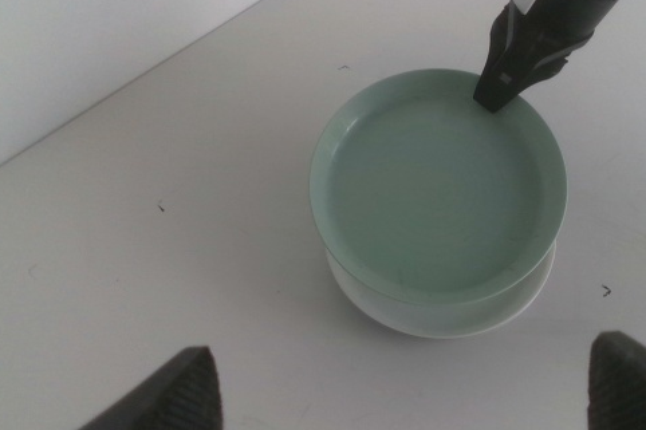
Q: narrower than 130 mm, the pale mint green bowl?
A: No.
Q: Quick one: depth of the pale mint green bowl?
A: Roughly 444 mm.
